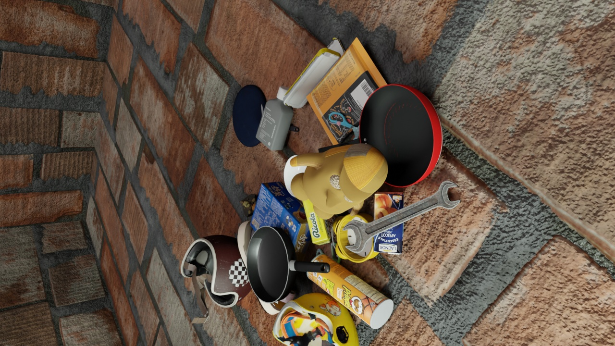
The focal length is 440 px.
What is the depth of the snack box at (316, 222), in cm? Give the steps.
Edges: (308, 200), (320, 245)
Real span parallel to the image plane ≈ 11.4 cm
Apparent span = √((320 − 308)² + (245 − 200)²) = 47 px
Distance from the camera = focal length × real span / apparent span = 440 × 11.4 / 47 = 106.7 cm
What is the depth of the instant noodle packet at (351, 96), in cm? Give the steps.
Edges: (356, 37), (332, 143)
Real span parallel to the image plane ≈ 25.9 cm
Apparent span = √((356 − 332)² + (143 − 37)²) = 109 px
Distance from the camera = focal length × real span / apparent span = 440 × 25.9 / 109 = 104.6 cm
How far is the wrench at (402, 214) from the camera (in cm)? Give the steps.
Edges: (354, 235), (457, 185)
Real span parallel to the image plane ≈ 23.6 cm
Apparent span = √((457 − 354)² + (235 − 185)²) = 114 px
Distance from the camera = focal length × real span / apparent span = 440 × 23.6 / 114 = 91.1 cm
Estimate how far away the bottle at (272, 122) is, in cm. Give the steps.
Edges: (285, 87), (268, 148)
Real span parallel to the image plane ≈ 18.1 cm
Apparent span = √((285 − 268)² + (148 − 87)²) = 63 px
Distance from the camera = focal length × real span / apparent span = 440 × 18.1 / 63 = 126.4 cm
